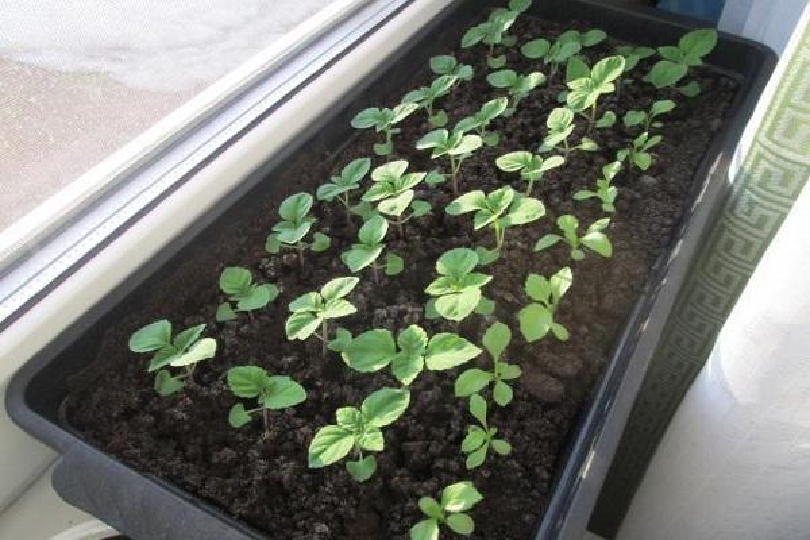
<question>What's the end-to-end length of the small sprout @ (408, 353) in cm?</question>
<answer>5.2</answer>
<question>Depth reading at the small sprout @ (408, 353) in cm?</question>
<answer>42.5</answer>
